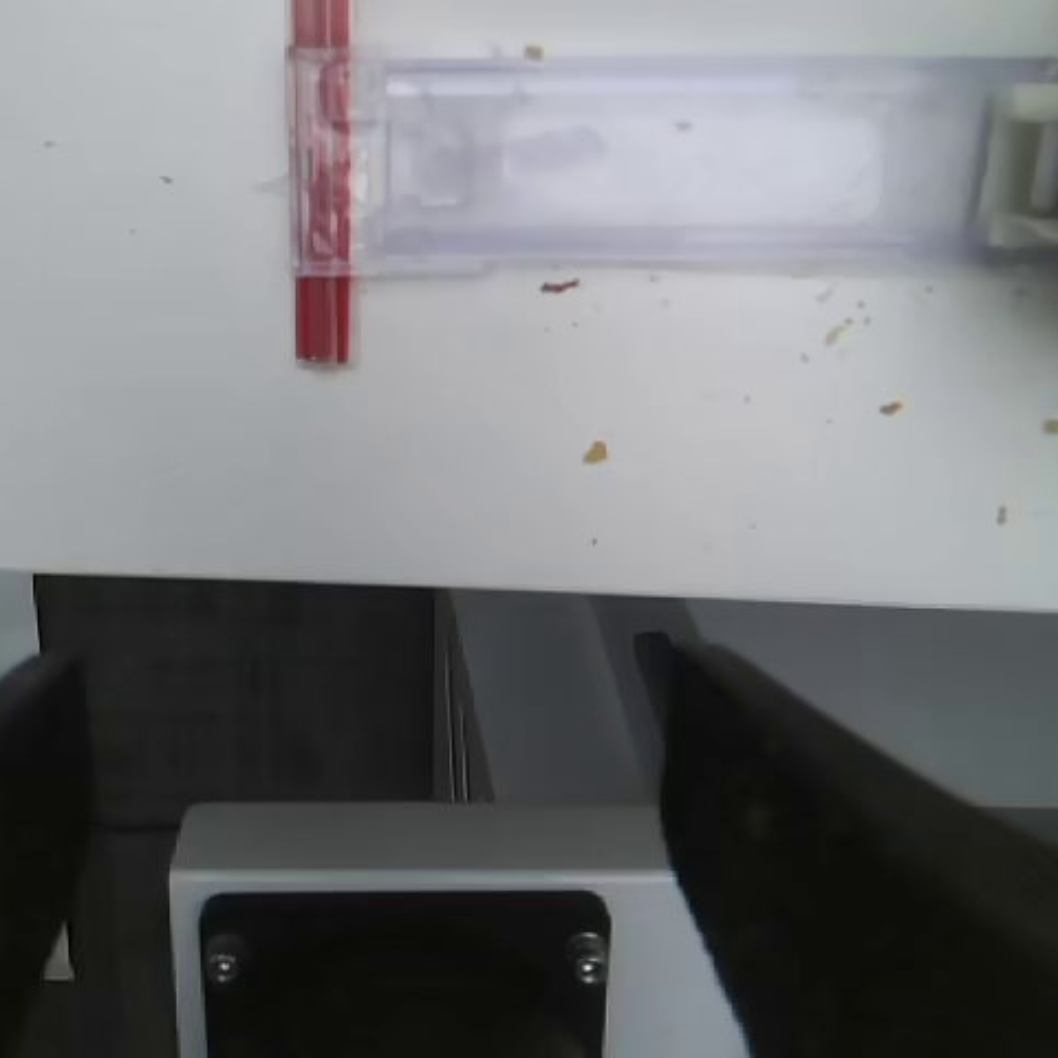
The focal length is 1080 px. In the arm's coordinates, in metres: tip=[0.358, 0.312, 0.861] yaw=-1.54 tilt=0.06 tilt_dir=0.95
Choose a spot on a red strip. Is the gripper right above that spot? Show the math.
Red strip: pixel (336, 331)
Spot straight below the gripper: (395, 451)
Error right in the image ~ -0.011 m
Error up in the image ~ 0.024 m
Image right, in the arm's axes = (cos(yaw), sin(yaw)) = (cos(-1.54), sin(-1.54)) = (0.031, -1.000)
Image up, in the arm's axes = (-sin(yaw), cos(yaw)) = (1.000, 0.031)
Move = error right * image right + error up * image up = -0.011 * (0.031, -1.000) + 0.024 * (1.000, 0.031) = (0.024, 0.012) m
Target = tip + move = (0.358, 0.312) + (0.024, 0.012) = (0.382, 0.324) m
Length of the move = sqrt(0.024**2 + 0.012**2) = 0.027 m
Lined up (within 0.02 m)? 0.027 >= 0.02, so no
